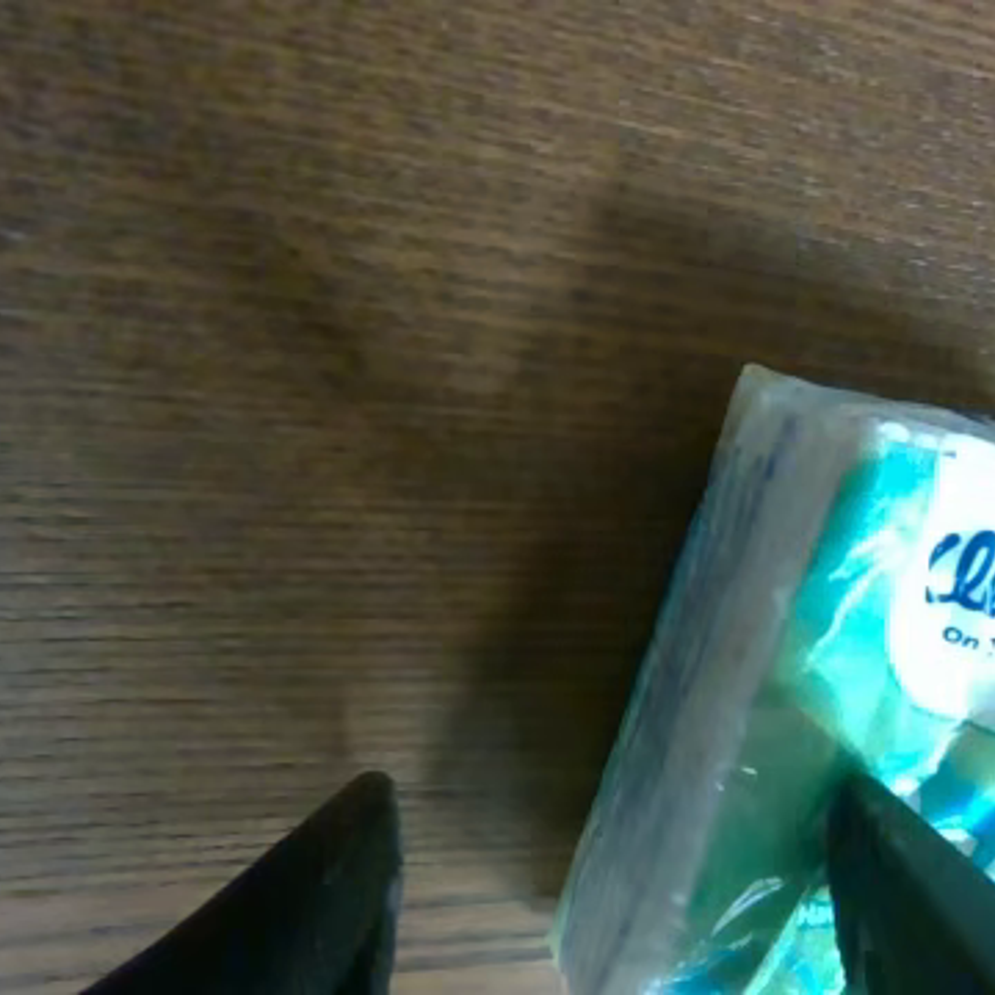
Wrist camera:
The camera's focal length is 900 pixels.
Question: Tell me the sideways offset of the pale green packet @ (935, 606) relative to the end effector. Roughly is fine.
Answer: 3 cm right.

